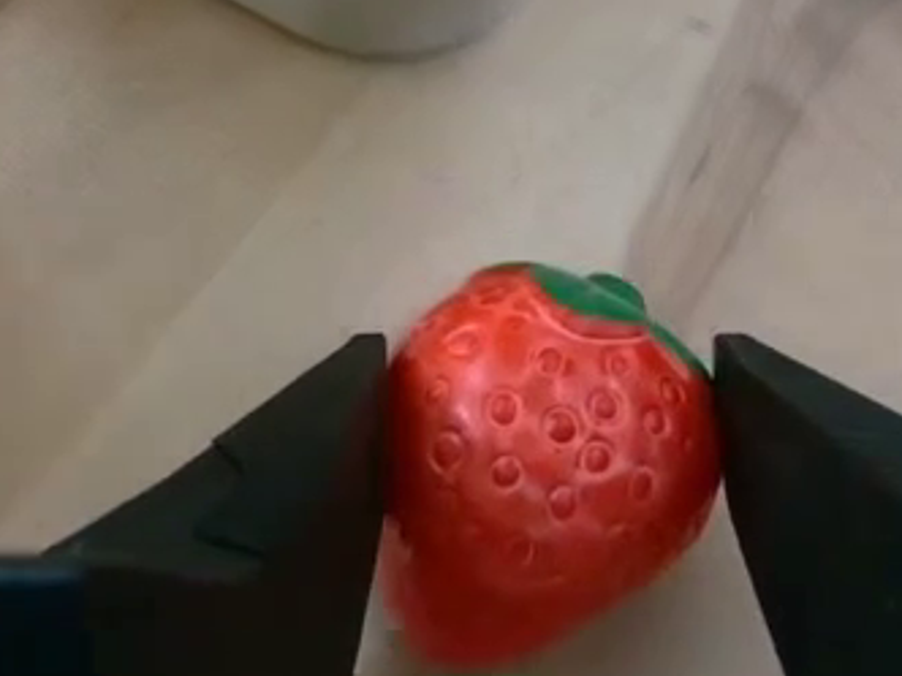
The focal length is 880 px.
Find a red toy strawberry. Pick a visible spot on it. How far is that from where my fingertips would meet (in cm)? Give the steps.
Where the fingertips would meet: at (559, 368), depth ≈ 11.0 cm
Red toy strawberry: at (552, 392), depth ≈ 9.2 cm
Ahead = object depth − fingertip depth = 9.2 − 11.0 = -1.8 cm
Right of the fingertips ≈ -0.2 cm
Down from the fingertips ≈ -0.1 cm
Total distance = √(ahead² + right² + down²) = √((-1.8)² + (-0.2)² + (-0.1)²) = 1.8 cm
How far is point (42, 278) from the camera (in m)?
0.106
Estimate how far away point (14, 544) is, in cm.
9.8
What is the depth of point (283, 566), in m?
0.062
